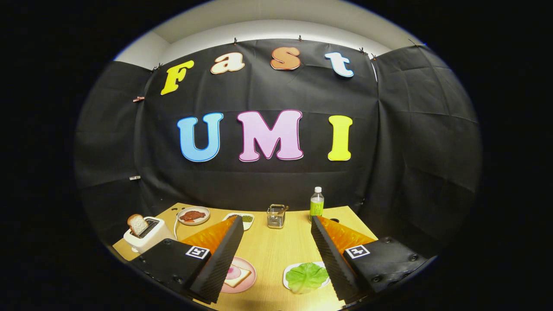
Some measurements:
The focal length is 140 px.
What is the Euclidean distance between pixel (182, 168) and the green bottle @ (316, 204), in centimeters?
~85.5 cm
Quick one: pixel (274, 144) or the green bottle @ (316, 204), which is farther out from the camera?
pixel (274, 144)
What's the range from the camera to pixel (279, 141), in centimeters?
~78.9 cm
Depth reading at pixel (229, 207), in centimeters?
~83.5 cm
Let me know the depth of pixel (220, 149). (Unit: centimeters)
~77.8 cm
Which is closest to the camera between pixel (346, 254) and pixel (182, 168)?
pixel (346, 254)
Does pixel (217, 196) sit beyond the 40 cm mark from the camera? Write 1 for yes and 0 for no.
1
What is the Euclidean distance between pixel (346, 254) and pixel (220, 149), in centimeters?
~82.6 cm
